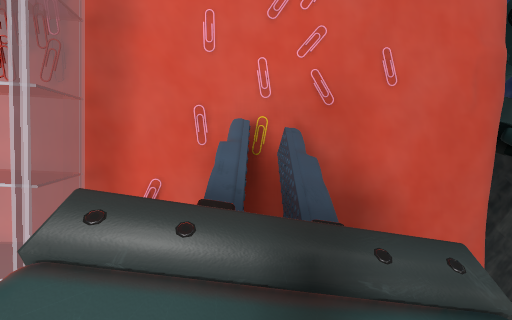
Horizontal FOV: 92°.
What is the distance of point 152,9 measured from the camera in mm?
163

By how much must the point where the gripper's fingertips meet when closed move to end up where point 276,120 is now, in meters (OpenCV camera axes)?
(0.010, -0.014, 0.024)

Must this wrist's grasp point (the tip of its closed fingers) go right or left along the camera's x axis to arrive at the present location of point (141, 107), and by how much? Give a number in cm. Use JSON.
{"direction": "left", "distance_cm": 8.3}

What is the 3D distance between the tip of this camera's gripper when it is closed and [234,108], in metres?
0.036

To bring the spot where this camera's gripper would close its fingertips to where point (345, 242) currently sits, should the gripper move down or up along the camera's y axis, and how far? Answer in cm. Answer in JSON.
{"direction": "down", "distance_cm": 3.6}

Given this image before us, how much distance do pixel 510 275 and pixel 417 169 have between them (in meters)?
1.401

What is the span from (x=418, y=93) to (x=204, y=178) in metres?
0.169

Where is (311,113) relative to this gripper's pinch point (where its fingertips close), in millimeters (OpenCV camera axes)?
(35, -20, 25)

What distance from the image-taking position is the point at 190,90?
0.169 meters

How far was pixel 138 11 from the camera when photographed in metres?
0.162

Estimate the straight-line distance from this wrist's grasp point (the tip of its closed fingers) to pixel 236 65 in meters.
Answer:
0.058

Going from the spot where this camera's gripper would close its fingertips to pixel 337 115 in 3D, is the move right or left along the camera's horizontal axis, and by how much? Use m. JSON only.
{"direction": "right", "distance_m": 0.054}

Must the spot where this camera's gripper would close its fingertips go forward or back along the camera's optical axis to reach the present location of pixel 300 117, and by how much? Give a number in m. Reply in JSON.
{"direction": "forward", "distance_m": 0.025}

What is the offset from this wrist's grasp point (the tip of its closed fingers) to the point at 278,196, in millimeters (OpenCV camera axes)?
(11, 41, 29)

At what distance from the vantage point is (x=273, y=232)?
6.3 cm

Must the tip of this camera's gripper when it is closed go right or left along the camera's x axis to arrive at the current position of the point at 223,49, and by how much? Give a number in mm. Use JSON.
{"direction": "left", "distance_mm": 27}

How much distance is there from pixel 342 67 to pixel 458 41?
3.51 inches

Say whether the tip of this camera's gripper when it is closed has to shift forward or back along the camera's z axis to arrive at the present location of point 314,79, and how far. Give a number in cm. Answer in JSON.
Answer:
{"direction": "forward", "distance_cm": 2.2}

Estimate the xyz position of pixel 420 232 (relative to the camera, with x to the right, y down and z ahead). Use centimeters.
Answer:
(12.8, 5.7, 19.2)

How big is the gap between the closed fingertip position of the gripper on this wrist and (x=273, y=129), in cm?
2.6
